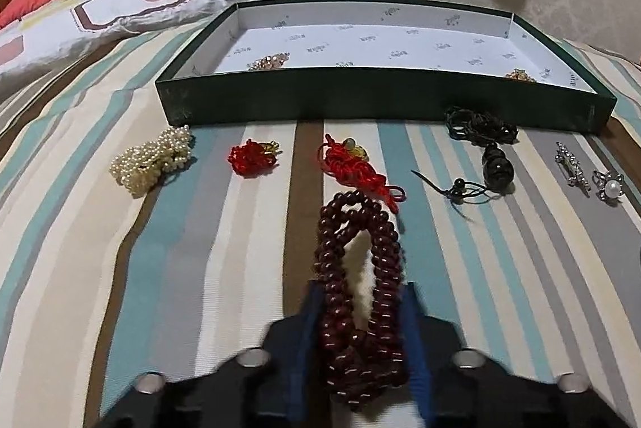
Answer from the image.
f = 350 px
Which border of the frame, left or right, lies furthest from the brooch?
=> left
Between the claim that the red tassel charm is further left than the brooch and the claim that the brooch is further left than the red tassel charm, which is mistaken, the first claim or the second claim?
=> the second claim
